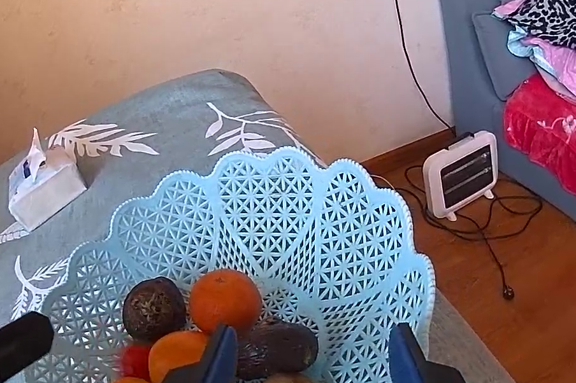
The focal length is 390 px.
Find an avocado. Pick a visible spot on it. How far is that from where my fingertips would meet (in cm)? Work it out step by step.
Where the fingertips would meet: at (311, 344), depth ≈ 12.9 cm
Avocado: at (276, 345), depth ≈ 16.3 cm
Forward = object depth - fingertip depth = 16.3 - 12.9 = 3.4 cm
Right of the fingertips ≈ -1.5 cm
Down from the fingertips ≈ 1.0 cm
Distance = √(forward² + right² + down²) = √(3.4² + (-1.5)² + 1.0²) = 3.8 cm
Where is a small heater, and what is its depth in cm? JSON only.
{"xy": [460, 173], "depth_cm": 122.0}
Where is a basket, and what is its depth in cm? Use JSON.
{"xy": [325, 242], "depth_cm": 21.9}
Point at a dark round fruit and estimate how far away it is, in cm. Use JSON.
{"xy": [152, 308], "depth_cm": 21.2}
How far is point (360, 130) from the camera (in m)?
1.442
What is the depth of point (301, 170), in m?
0.225
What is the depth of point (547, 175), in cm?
113.7
